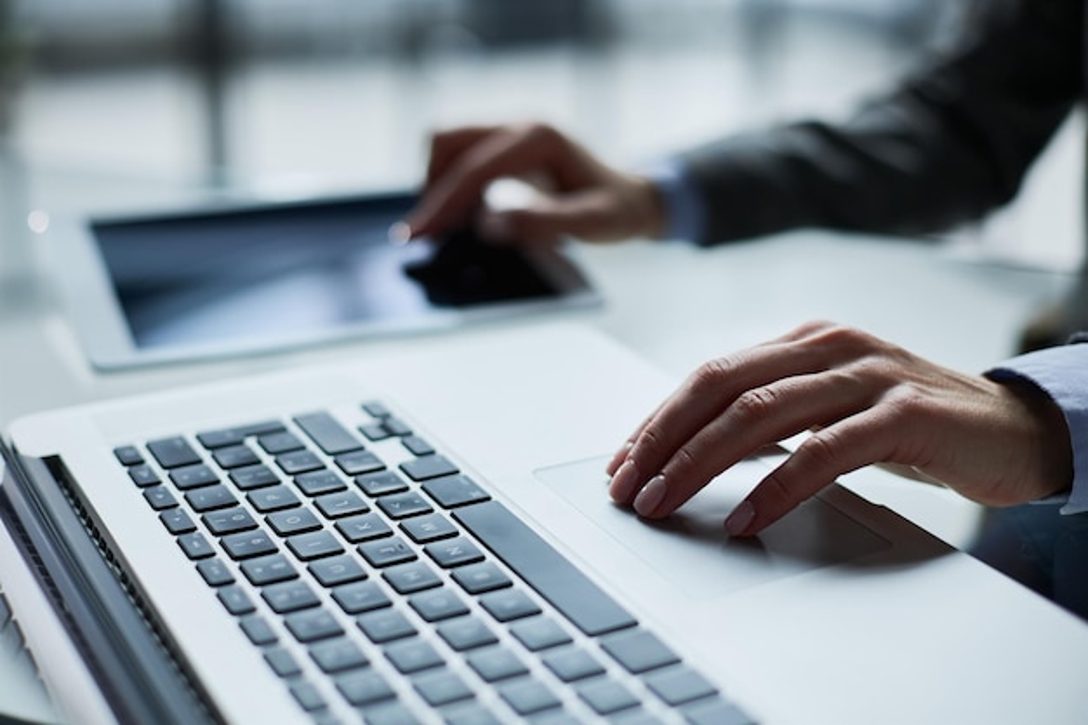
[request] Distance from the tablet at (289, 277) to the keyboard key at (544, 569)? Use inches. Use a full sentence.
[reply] The real-world distance between the keyboard key at (544, 569) and the tablet at (289, 277) is approximately 13.1 inches.
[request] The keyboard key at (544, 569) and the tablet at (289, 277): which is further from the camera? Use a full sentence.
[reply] Given the keyboard key at (544, 569) and the tablet at (289, 277), the farther one from the lens is the tablet.
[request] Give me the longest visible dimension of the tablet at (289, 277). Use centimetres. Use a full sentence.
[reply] The longest side of the tablet at (289, 277) is approximately 23.2 centimetres.
